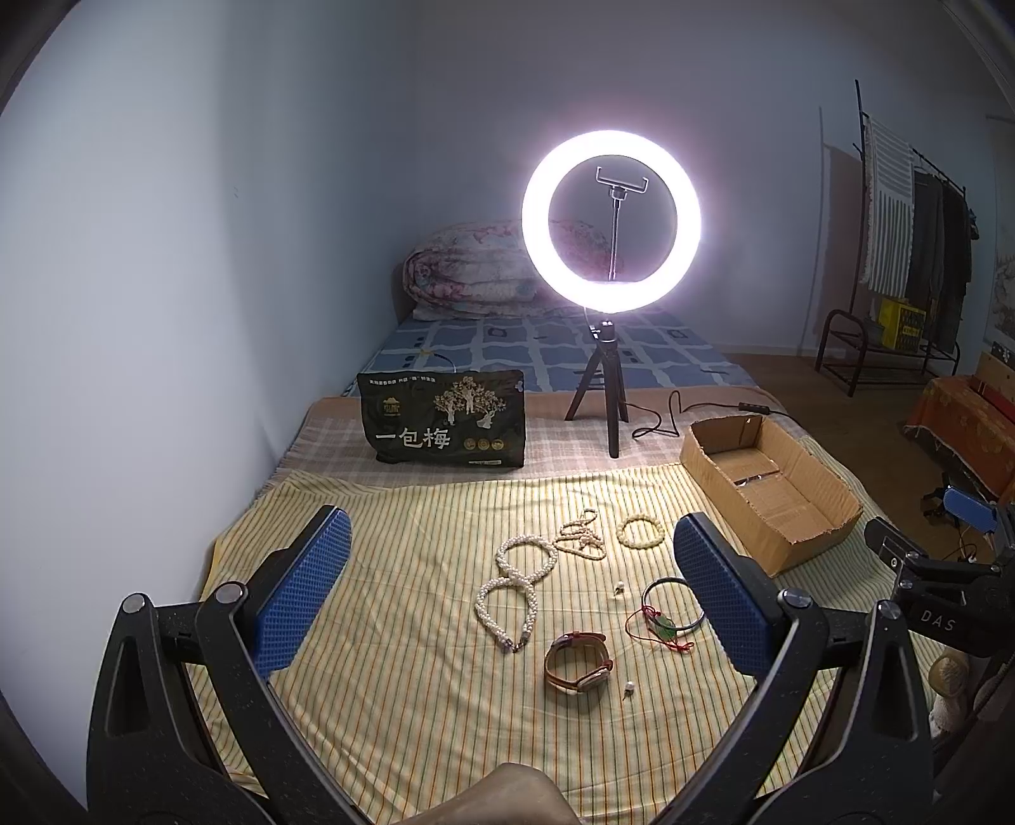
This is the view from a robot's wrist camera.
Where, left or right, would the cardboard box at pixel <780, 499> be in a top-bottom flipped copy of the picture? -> Right.
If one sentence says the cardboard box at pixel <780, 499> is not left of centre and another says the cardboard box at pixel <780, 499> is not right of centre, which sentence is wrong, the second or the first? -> The second.
